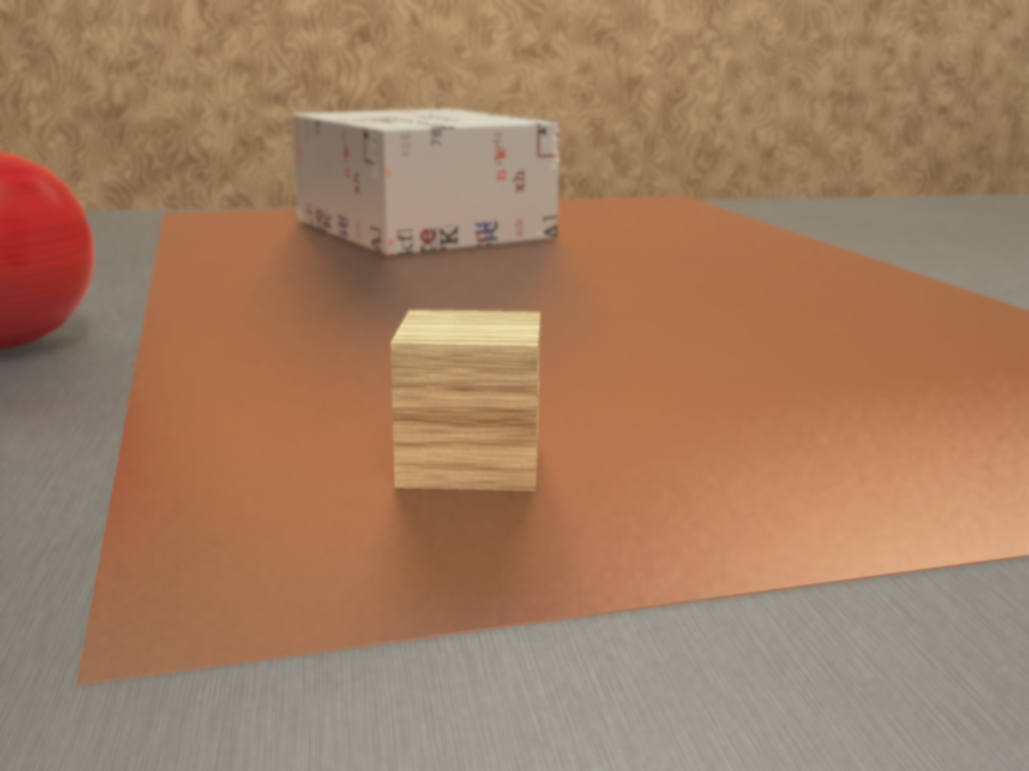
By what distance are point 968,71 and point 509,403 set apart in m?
0.74

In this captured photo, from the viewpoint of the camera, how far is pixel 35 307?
0.33 meters

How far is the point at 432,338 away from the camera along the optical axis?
0.765 ft

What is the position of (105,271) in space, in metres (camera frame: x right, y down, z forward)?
(-0.171, -0.047, 0.456)

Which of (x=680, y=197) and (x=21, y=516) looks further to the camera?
(x=680, y=197)

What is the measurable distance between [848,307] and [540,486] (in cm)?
20.6

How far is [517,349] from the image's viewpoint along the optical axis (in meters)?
0.23

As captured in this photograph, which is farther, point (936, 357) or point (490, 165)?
point (490, 165)

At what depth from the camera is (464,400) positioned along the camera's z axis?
23.3 centimetres

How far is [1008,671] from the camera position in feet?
0.57

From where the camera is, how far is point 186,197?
0.77 m

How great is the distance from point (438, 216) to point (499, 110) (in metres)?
0.32

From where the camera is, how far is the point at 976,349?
0.35m

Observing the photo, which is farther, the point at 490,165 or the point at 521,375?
the point at 490,165

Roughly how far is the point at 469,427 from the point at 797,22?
67.3 centimetres

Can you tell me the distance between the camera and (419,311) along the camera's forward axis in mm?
256

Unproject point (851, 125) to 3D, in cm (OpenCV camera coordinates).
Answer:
(25.8, -19.9, 83.8)
